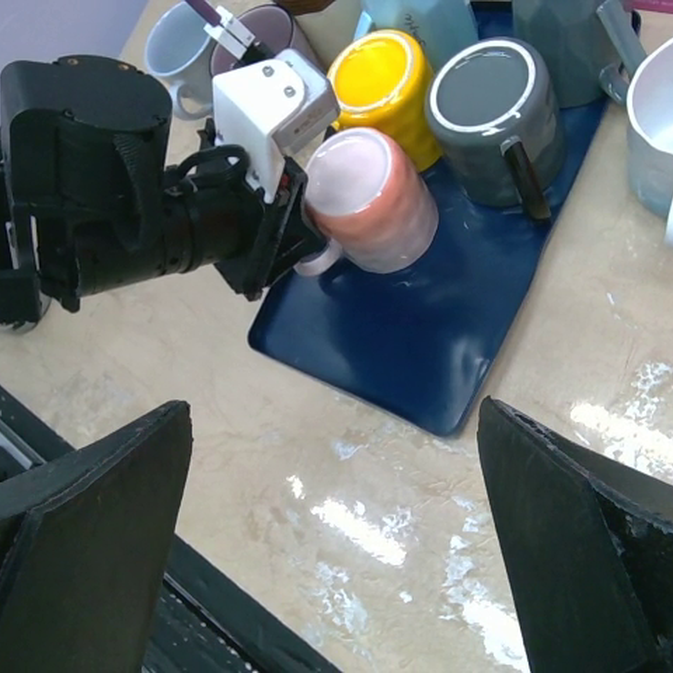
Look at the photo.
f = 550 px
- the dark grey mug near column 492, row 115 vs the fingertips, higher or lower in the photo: higher
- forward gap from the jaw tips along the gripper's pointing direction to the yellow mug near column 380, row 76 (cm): 33.8
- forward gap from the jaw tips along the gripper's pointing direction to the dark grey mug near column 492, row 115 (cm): 26.4
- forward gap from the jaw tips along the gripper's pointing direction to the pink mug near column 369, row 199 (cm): 24.3
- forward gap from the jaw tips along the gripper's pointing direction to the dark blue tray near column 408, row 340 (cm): 20.2
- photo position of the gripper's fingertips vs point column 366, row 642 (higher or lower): higher
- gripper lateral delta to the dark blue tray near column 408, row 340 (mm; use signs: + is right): 57
